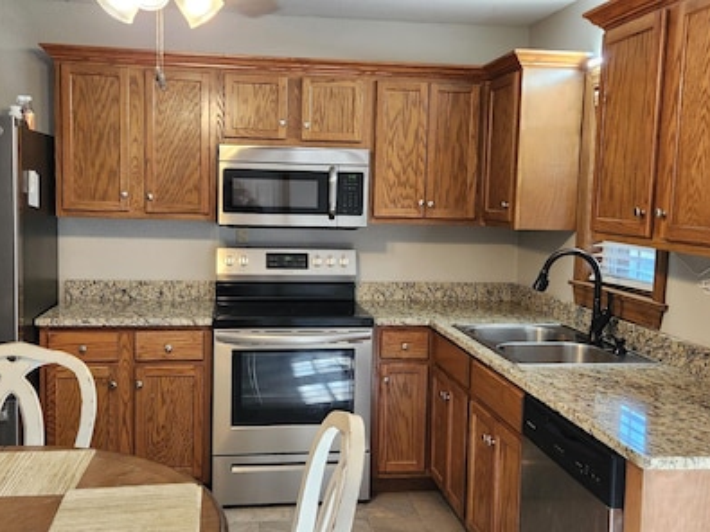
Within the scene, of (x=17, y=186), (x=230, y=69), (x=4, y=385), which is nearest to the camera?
(x=4, y=385)

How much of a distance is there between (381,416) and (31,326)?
1637 millimetres

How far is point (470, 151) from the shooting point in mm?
3692

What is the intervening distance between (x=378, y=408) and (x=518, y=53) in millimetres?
1736

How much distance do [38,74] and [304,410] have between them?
2131 millimetres

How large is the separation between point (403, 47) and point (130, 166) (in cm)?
157

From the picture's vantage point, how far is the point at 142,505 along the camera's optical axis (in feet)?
5.04

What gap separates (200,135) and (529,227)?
5.27 feet

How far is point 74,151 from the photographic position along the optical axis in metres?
3.38

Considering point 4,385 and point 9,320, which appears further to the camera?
point 9,320

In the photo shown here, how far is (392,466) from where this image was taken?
3.48 metres

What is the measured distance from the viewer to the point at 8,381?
2089mm

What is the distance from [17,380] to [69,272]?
1.72m

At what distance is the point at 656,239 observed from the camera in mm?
2207

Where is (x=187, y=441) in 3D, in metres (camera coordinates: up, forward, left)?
(-0.81, 3.32, 0.77)

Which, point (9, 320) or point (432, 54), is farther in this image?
point (432, 54)

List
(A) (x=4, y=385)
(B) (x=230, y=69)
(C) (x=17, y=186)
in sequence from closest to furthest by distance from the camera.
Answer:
(A) (x=4, y=385), (C) (x=17, y=186), (B) (x=230, y=69)

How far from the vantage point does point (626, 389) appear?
2255 mm

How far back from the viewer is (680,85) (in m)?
2.10

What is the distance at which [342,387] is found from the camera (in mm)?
3381

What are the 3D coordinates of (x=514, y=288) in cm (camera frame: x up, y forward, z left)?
(-12, 406, -89)

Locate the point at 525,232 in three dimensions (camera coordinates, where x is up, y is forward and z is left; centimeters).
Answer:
(18, 397, -93)

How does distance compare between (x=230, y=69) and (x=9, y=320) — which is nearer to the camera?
(x=9, y=320)
